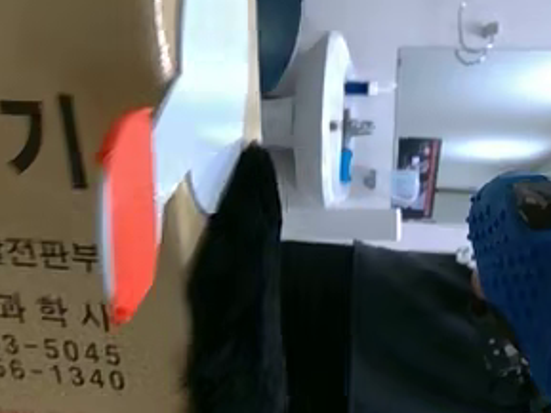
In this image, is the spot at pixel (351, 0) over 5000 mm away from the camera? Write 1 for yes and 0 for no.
0
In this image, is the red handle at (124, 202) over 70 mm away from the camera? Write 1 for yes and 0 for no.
1
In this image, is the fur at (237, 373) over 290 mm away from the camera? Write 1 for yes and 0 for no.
0
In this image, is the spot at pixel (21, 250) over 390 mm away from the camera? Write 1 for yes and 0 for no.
0
